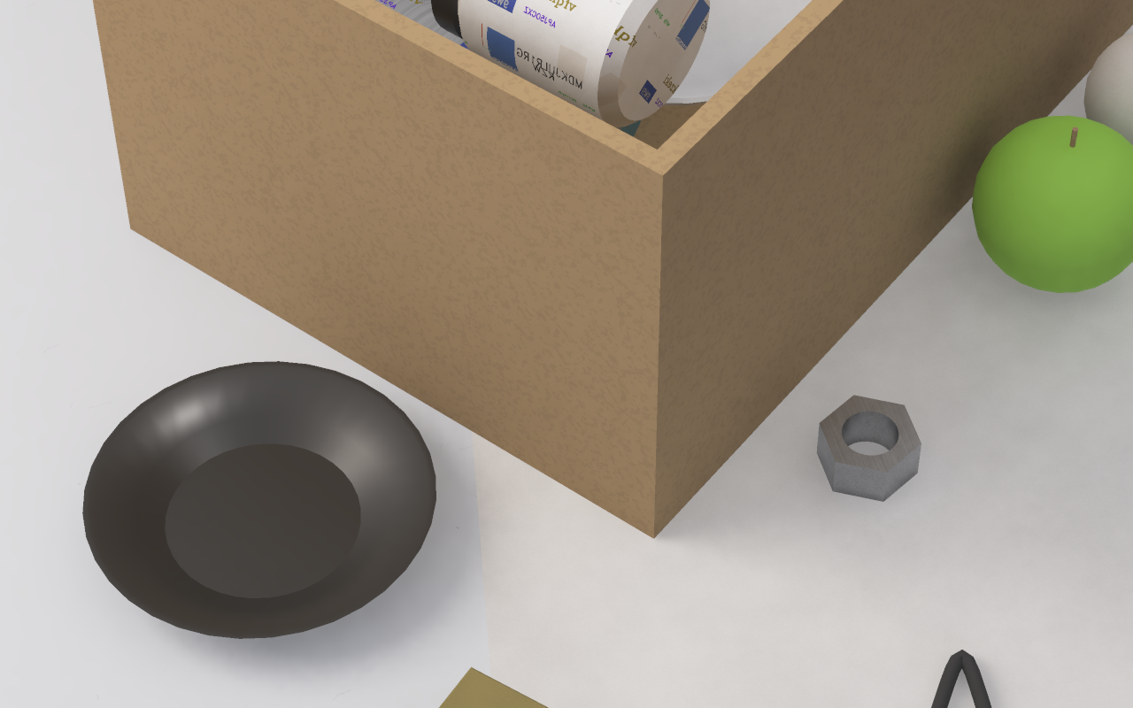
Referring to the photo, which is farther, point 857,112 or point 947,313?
point 947,313

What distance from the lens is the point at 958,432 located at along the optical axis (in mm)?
1342

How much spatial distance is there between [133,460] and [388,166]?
0.18m

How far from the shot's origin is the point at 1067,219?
1.34 m

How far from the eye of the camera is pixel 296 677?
4.132ft

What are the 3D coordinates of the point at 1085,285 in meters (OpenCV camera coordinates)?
(0.230, -0.030, 1.366)

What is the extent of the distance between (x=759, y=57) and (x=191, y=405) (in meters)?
0.31

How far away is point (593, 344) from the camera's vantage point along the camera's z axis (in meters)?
1.24

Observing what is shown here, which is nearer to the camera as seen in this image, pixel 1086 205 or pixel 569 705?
pixel 569 705

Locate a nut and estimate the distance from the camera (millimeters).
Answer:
(874, 428), 1331 millimeters

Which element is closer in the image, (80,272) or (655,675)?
(655,675)

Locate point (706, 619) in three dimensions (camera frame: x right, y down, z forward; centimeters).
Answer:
(5.8, 11.0, 127.6)

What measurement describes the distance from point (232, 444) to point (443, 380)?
0.10 meters

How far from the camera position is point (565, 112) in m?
1.16

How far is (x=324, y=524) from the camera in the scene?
130.6 centimetres

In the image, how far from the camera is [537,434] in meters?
1.31

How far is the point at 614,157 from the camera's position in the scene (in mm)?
1150

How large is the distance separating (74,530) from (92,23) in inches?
12.45
